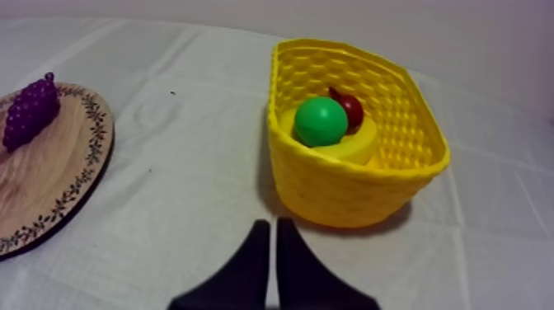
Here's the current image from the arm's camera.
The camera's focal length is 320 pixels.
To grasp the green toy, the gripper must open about 0.063 m.
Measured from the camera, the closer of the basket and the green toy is the basket.
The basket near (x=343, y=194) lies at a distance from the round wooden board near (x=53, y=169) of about 0.324 m.
